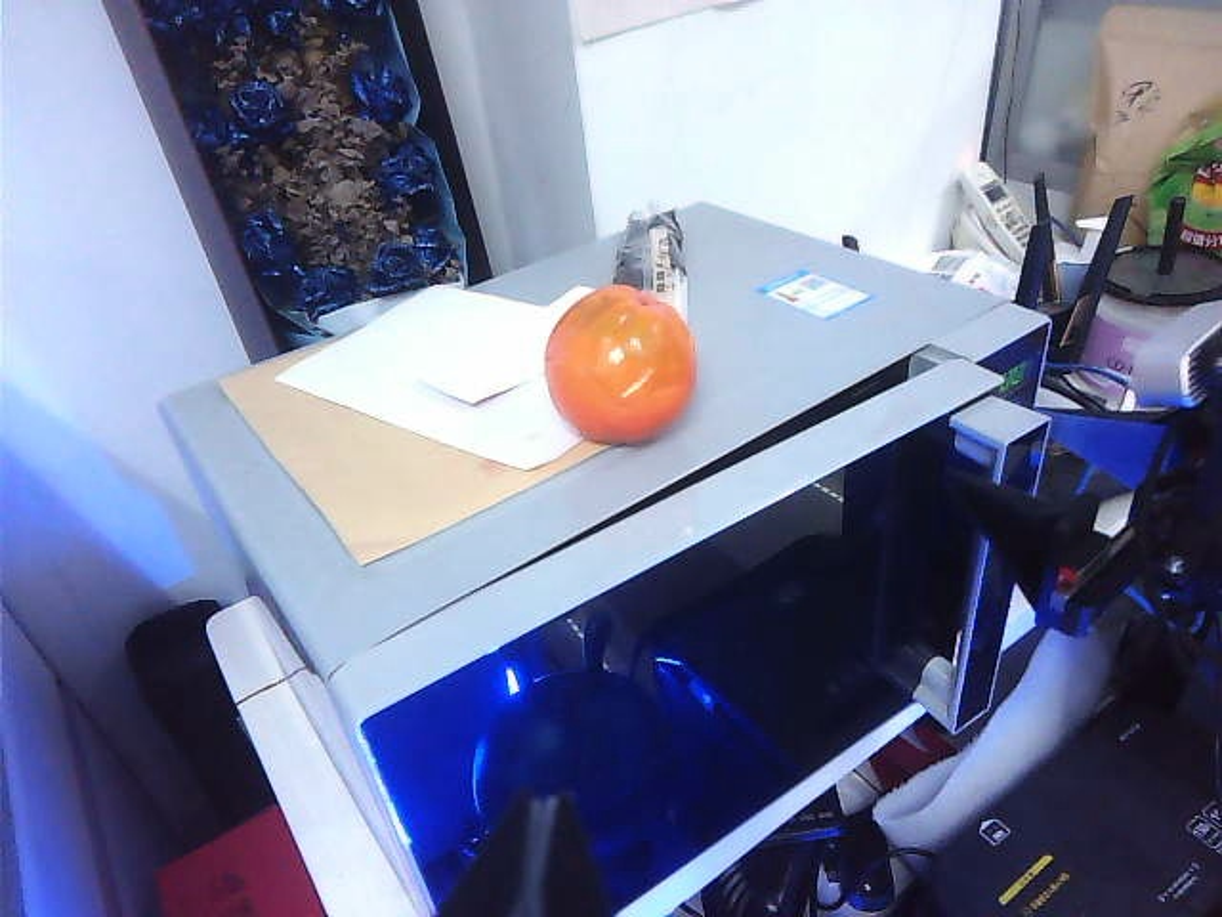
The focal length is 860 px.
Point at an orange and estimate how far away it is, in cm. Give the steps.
Pixel: (619, 362)
Edge pixels: (567, 311), (677, 422)
Size in pixels = √((677 − 567)² + (422 − 311)²) = 156 px
Actual size ≈ 7.7 cm
Distance = focal length × actual size / size in pixels = 860 × 7.7 / 156 = 42.4 cm
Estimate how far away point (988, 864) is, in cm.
76.3
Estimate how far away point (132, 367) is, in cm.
82.9
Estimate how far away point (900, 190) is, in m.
1.072
